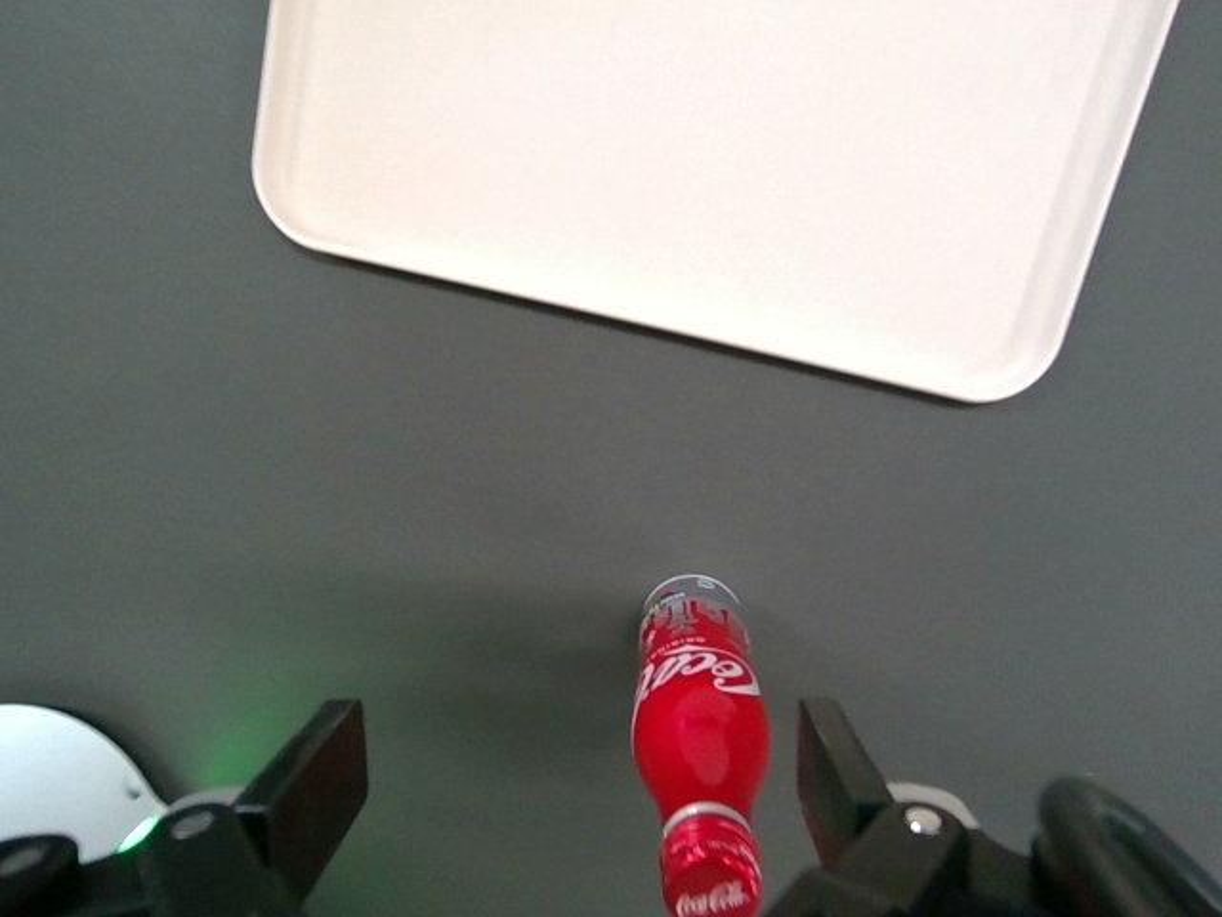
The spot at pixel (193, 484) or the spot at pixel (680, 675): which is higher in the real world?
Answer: spot at pixel (680, 675)
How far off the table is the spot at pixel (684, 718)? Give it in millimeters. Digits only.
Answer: 118
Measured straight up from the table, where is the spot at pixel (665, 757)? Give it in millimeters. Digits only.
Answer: 128
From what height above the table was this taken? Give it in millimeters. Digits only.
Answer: 346
